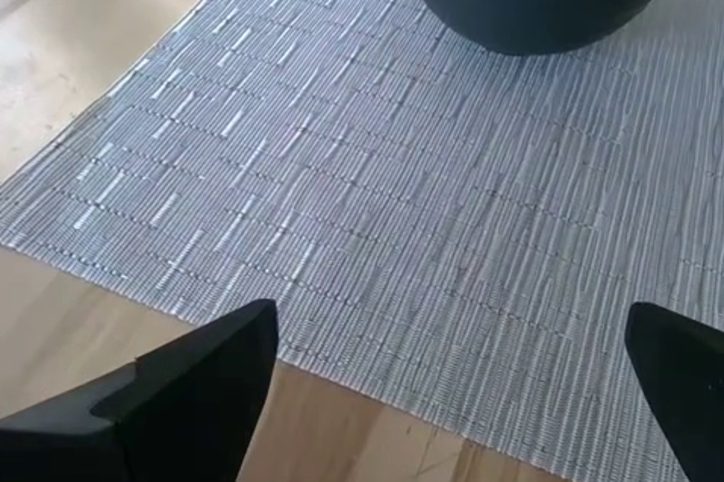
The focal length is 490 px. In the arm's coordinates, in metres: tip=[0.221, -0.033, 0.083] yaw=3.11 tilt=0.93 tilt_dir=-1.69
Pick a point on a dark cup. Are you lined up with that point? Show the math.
Dark cup: at (529, 9)
Going straight down, the gripper lands at: (418, 421)
Error right in the image ≈ 0.041 m
Error up in the image ≈ 0.158 m
Image right, in the arm's axes = (cos(yaw), sin(yaw)) = (cos(3.11), sin(3.11)) = (-1.000, 0.032)
Image up, in the arm's axes = (-sin(yaw), cos(yaw)) = (-0.032, -1.000)
Move = error right * image right + error up * image up = 0.041 * (-1.000, 0.032) + 0.158 * (-0.032, -1.000) = (-0.046, -0.157) m
New position = tip + move = (0.221, -0.033) + (-0.046, -0.157) = (0.175, -0.190) m
Distance to move = sqrt((-0.046)^2 + (-0.157)^2) = 0.164 m
Lined up (within 0.02 m)? 0.164 >= 0.02, so no
